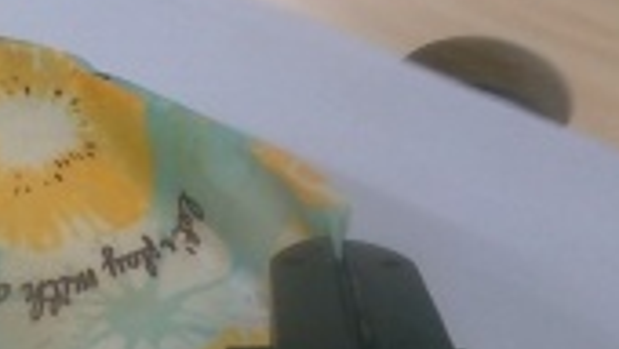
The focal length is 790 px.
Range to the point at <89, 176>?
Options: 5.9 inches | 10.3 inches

5.9 inches

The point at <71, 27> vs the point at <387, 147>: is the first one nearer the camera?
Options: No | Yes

No

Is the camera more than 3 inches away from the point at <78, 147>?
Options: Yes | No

Yes

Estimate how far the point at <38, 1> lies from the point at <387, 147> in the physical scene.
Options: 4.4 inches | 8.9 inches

4.4 inches

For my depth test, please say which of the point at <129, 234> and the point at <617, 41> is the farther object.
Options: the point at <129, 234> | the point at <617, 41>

the point at <617, 41>

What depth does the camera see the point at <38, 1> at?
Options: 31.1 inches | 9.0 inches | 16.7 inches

9.0 inches

